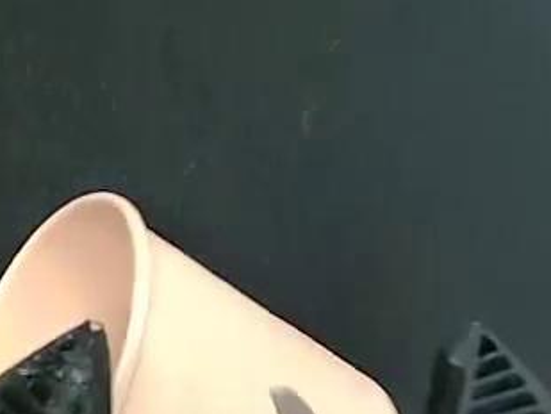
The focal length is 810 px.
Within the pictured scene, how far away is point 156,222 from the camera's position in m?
0.219

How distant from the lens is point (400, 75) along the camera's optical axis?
28.2 centimetres

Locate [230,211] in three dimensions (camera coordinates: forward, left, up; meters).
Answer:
(0.231, 0.013, -0.001)

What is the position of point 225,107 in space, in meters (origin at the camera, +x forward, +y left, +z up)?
(0.238, 0.015, 0.029)

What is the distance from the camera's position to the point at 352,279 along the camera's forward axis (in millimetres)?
250

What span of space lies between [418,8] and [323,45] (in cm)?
4.8

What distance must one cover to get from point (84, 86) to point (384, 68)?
108mm

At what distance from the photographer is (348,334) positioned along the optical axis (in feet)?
0.809

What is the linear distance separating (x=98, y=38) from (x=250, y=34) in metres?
0.051

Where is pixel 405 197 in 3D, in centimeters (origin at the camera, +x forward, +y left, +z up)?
(27.1, -4.2, 0.3)

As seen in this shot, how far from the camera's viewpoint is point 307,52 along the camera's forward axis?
0.856ft

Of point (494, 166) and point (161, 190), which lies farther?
point (494, 166)

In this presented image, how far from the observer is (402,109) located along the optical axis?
27.9 centimetres

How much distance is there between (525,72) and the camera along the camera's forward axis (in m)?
0.320

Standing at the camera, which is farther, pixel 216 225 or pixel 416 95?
pixel 416 95

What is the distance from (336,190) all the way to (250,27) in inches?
2.21

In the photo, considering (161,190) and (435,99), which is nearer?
(161,190)

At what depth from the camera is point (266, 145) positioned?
9.59 inches

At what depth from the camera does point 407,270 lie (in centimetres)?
26.3

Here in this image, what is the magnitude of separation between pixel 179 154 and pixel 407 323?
0.091 meters

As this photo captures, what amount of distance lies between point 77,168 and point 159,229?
2.8cm
